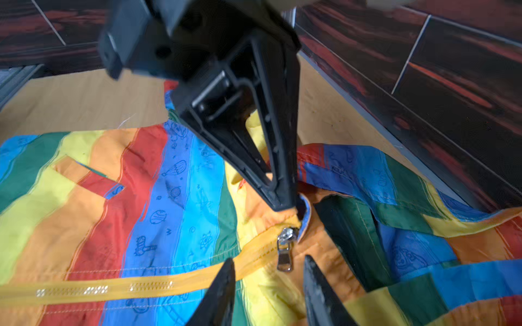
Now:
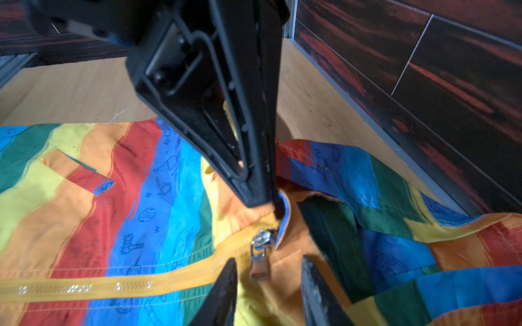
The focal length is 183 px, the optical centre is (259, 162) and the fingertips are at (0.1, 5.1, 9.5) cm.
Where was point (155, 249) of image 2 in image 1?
[168, 251]
